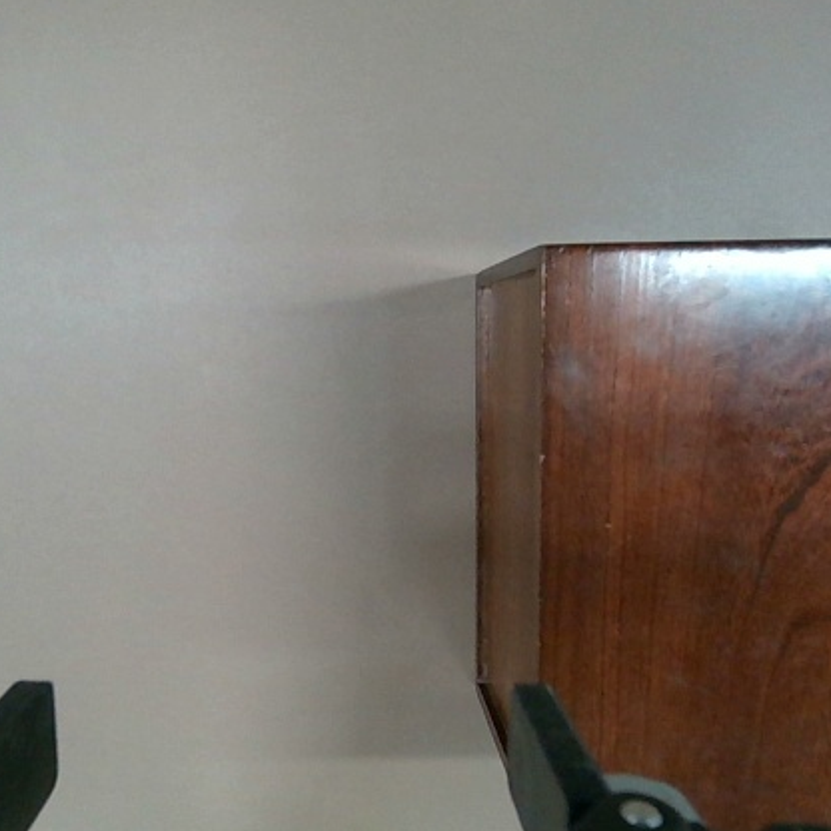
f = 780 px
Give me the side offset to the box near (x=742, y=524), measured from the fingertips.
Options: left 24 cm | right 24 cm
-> right 24 cm
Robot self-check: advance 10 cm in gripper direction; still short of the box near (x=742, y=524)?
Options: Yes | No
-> Yes
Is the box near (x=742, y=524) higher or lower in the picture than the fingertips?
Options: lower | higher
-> higher
